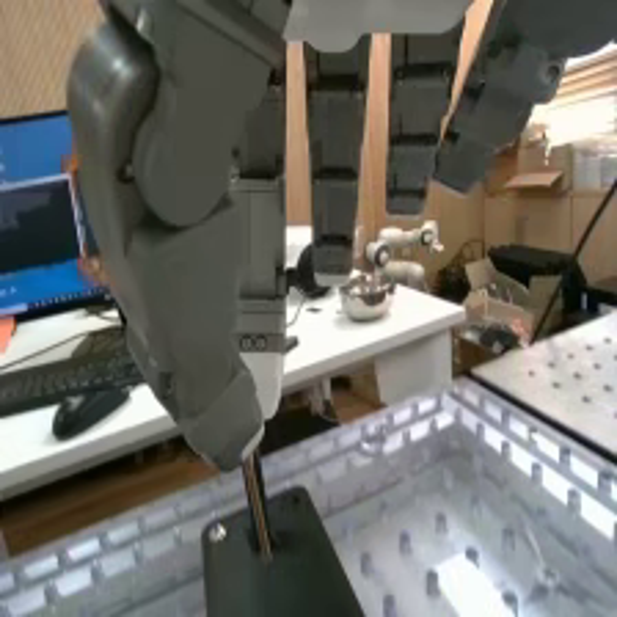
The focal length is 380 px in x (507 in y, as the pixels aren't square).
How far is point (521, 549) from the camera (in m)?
0.20
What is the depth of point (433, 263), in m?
3.07
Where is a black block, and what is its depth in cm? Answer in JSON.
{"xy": [304, 571], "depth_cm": 19.5}
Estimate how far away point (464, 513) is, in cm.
22.3
